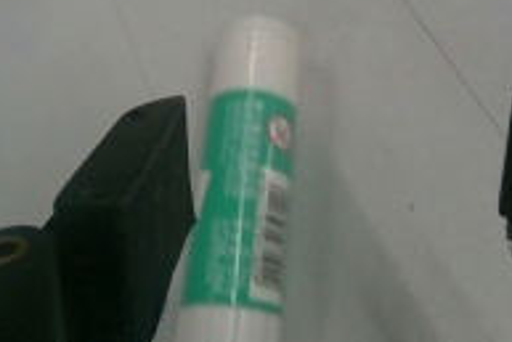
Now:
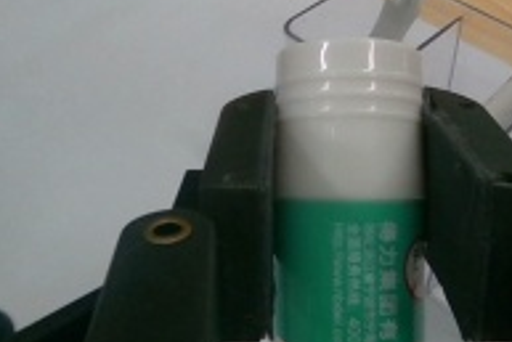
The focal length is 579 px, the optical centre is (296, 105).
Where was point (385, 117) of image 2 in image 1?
moved
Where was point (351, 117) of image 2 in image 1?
moved
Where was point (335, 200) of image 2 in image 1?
moved
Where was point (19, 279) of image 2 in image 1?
out of view
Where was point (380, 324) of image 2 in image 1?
moved
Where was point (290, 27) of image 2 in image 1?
out of view
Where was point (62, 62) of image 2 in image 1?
out of view
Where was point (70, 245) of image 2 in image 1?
out of view
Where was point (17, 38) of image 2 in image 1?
out of view
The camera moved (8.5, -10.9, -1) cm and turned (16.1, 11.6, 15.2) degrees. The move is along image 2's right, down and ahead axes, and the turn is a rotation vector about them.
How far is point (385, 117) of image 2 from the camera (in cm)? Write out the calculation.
Match in image 1: it moved, so can't triangulate
Depth by eye ~ 7.8 cm
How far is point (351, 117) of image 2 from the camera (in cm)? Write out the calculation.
Match in image 1: it moved, so can't triangulate
Depth by eye ~ 7.8 cm
